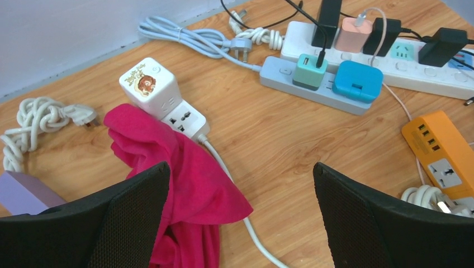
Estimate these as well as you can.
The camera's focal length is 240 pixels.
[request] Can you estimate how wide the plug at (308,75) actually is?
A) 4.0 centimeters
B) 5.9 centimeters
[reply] A
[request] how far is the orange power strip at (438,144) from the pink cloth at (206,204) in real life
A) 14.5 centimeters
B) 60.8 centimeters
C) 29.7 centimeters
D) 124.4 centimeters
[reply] C
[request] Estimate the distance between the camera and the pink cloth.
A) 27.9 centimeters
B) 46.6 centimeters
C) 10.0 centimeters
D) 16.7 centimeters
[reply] A
